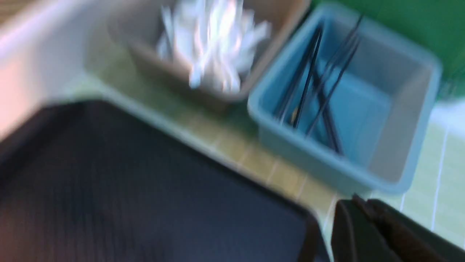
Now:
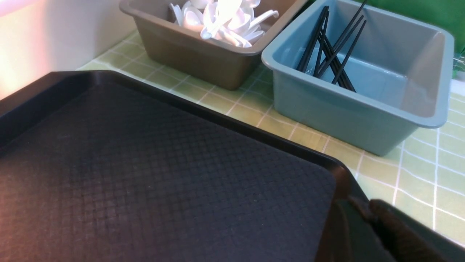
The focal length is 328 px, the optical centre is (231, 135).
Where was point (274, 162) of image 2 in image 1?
[252, 206]
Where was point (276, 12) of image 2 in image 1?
[268, 33]
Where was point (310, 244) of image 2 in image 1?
out of view
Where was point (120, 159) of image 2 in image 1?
[109, 202]
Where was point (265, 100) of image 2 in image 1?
[250, 131]
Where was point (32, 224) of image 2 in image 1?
out of view
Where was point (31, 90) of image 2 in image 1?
[25, 130]
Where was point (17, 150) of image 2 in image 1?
[14, 193]
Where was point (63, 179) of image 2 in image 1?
[58, 225]
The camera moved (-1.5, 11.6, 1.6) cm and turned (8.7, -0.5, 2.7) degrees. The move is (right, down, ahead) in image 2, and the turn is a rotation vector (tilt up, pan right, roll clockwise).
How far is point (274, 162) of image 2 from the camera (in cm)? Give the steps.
Match in image 1: (252, 206)
Lens distortion: small
With the camera's turn undone = (252, 206) rotated by (-8.7, 0.5, -2.7) degrees = (261, 259)
Disparity in y = 259 - 162 = 97 px
Pixels from centre = 259 - 135 = 124 px
Depth = (focal length × move down - pixels from centre × move ahead) / disparity = (328 × 11.6 - 124 × 1.6) / 97 = (3804.8 - 198.4) / 97 = 3606.4 / 97 = 37.2 cm
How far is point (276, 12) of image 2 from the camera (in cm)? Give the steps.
Match in image 1: (268, 33)
Lens distortion: small
With the camera's turn undone = (268, 33) rotated by (-8.7, 0.5, -2.7) degrees = (266, 84)
Disparity in y = 84 - 12 = 72 px
Pixels from centre = 84 - 135 = -51 px
Depth = (focal length × move down - pixels from centre × move ahead) / disparity = (328 × 11.6 - (-51) × 1.6) / 72 = (3804.8 - (-81.6)) / 72 = 3886.4 / 72 = 54.0 cm
